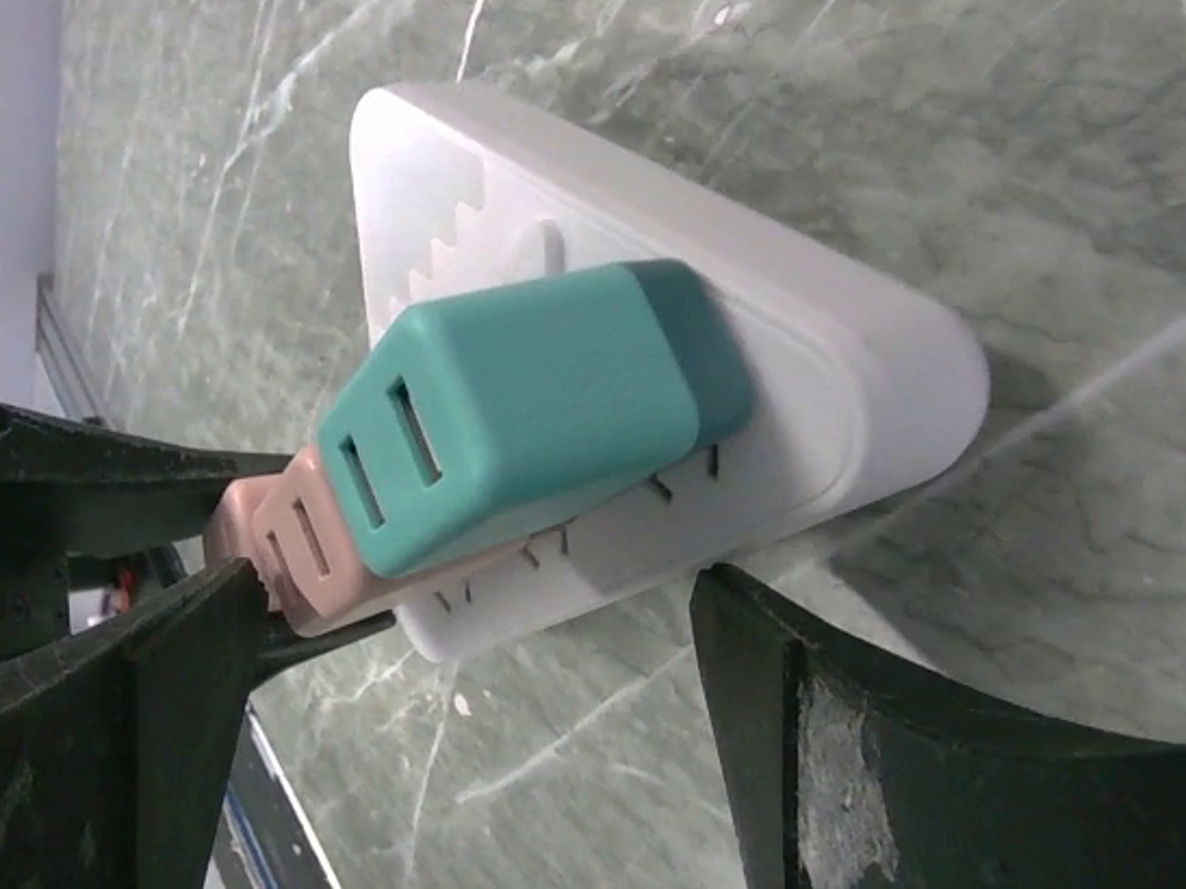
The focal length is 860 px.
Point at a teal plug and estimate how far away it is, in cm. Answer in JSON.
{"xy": [514, 415], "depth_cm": 10.0}
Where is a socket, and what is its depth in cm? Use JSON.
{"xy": [838, 371], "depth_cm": 10.4}
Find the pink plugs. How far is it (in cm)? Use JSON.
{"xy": [287, 534], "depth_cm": 14.3}
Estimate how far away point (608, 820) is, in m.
0.212
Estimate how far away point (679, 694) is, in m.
0.190
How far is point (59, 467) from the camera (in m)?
0.159
